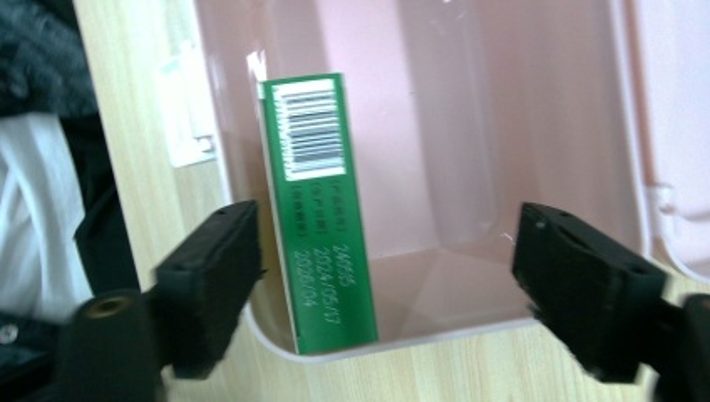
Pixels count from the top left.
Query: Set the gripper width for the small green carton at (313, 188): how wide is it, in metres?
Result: Around 0.03 metres, I'd say.
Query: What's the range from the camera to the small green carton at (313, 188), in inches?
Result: The small green carton at (313, 188) sits about 5 inches away.
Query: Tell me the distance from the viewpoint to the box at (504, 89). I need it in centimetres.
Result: I'd say 25 centimetres.
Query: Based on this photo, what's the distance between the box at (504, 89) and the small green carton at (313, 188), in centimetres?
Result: I'd say 18 centimetres.
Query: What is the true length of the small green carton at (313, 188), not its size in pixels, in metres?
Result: Somewhere around 0.09 metres.
